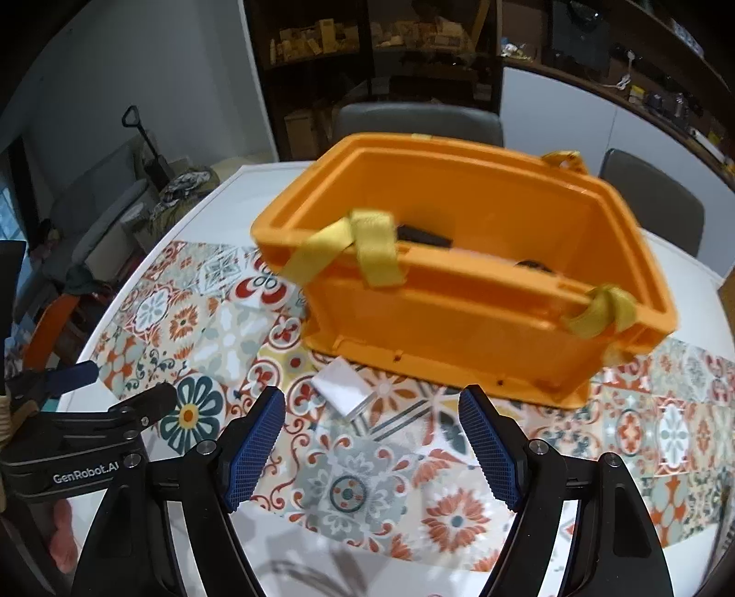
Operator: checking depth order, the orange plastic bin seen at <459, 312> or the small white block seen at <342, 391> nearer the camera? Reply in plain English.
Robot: The closer one is the orange plastic bin.
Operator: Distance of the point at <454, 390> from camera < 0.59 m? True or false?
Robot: true
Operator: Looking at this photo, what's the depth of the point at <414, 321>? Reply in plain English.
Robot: Close to 0.192 m.
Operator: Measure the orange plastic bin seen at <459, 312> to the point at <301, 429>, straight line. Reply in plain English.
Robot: I'd say 0.169 m.
